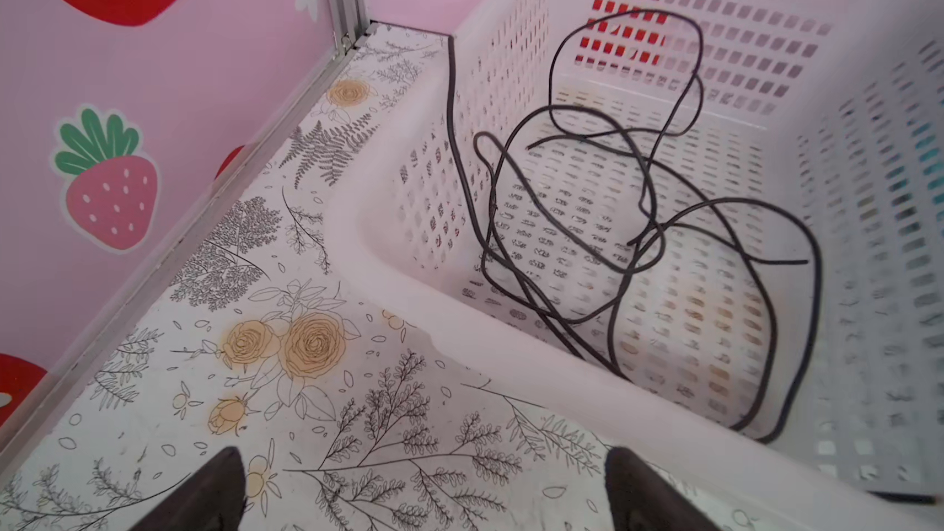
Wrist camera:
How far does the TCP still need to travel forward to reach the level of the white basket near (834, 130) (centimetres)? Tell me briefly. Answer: Around 20.2 cm forward.
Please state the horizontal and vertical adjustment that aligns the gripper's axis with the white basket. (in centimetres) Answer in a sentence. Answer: Jog 28.6 cm right and 4.6 cm up.
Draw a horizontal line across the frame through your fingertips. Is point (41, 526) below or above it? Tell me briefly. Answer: Point (41, 526) appears below the fingertips in the frame.
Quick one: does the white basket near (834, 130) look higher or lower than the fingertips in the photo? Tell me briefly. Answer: In the photo, the white basket near (834, 130) appears higher than the fingertips.
